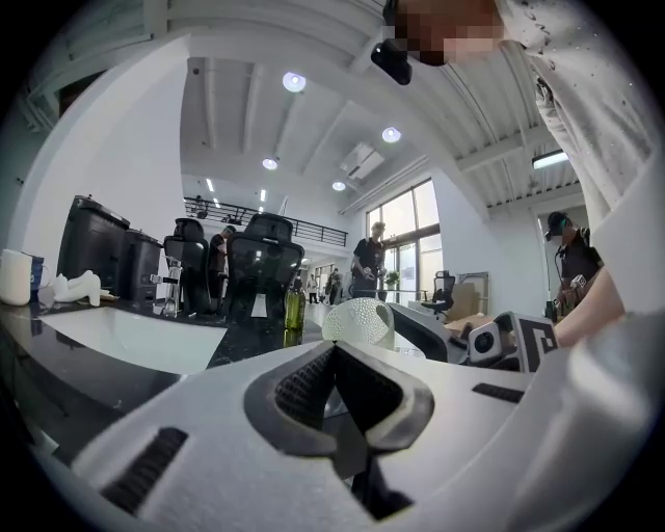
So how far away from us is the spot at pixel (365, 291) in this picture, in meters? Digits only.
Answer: 2.10
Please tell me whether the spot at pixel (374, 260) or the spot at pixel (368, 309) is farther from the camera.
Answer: spot at pixel (374, 260)
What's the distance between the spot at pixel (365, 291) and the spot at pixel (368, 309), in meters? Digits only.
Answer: 2.00
